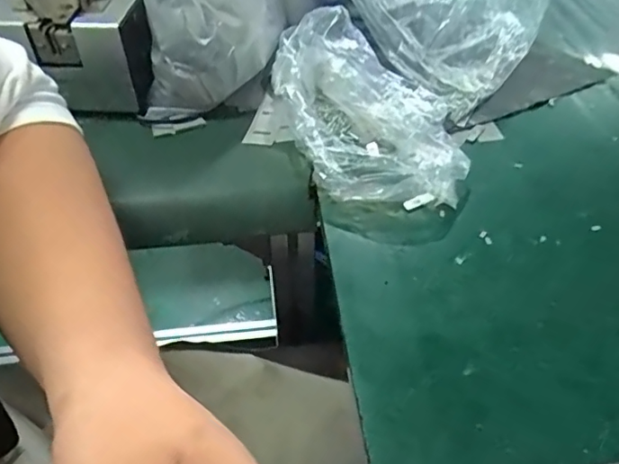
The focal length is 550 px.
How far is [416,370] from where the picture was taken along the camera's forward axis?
0.303 m

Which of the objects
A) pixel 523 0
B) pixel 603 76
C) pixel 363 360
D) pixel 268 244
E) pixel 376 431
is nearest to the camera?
pixel 376 431

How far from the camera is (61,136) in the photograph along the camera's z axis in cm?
33.1

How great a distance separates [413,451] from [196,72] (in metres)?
0.335

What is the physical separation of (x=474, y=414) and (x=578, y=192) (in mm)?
218

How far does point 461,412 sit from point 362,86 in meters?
0.269

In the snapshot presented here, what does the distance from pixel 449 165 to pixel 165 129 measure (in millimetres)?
235

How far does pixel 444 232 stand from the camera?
0.386 metres

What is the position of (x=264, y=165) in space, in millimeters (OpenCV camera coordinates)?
(-35, -52, 437)

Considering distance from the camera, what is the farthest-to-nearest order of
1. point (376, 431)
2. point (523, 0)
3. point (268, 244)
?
point (523, 0)
point (268, 244)
point (376, 431)

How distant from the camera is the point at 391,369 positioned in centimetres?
30.4

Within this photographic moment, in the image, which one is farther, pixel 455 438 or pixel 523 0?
pixel 523 0

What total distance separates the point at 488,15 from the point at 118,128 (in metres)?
0.420

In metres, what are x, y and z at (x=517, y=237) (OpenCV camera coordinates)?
(0.142, 0.004, 0.381)

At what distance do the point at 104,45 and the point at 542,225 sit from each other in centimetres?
35.9

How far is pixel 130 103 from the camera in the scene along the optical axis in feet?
1.551

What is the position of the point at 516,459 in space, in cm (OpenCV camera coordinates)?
(10.4, 11.4, 27.2)

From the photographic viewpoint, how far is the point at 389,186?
1.335ft

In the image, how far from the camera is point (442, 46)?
56.6 cm

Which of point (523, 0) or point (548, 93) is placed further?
point (523, 0)

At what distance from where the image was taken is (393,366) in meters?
0.306

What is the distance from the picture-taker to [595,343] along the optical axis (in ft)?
1.040

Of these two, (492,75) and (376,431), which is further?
(492,75)
